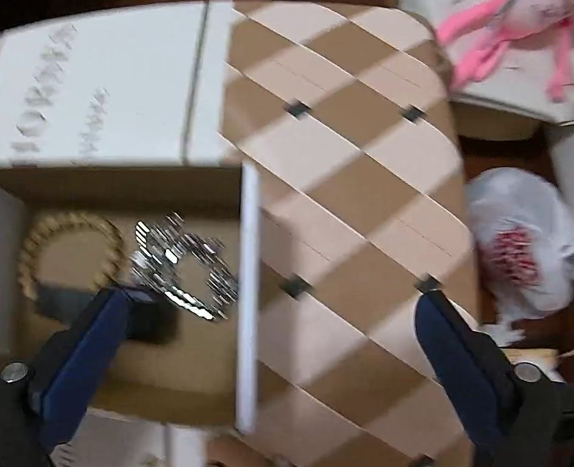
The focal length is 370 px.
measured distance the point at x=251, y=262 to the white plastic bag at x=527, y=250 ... 52.9 cm
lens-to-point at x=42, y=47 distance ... 25.8 cm
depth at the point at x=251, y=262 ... 15.6 cm
